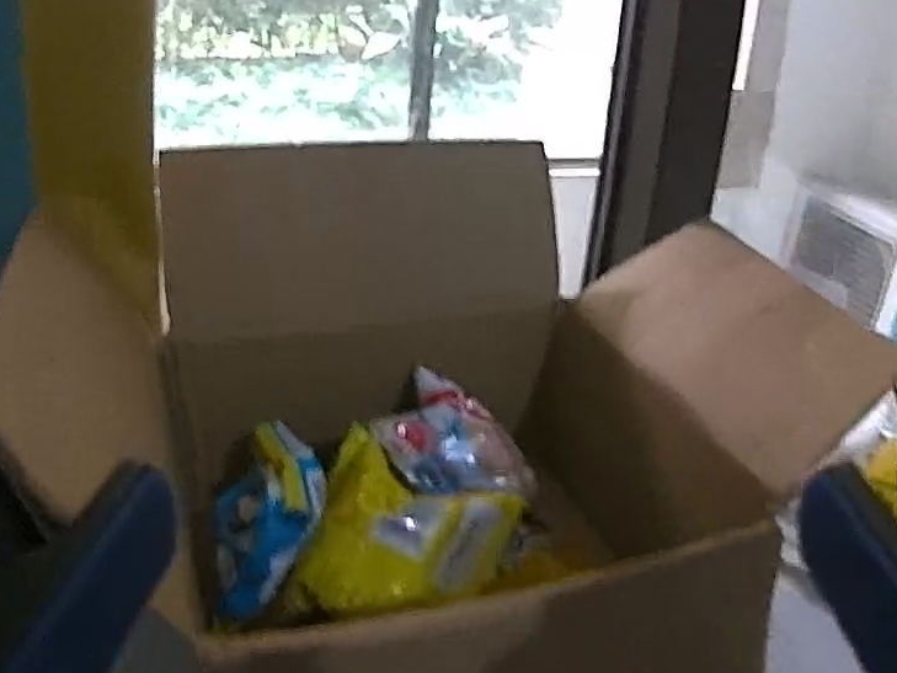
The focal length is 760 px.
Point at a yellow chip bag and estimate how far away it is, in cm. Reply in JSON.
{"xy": [386, 545], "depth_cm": 34.4}
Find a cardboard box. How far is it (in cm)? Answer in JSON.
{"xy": [667, 401], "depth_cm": 41.8}
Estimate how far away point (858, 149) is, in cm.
224.9
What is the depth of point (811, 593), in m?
0.432
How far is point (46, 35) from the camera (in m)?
0.286
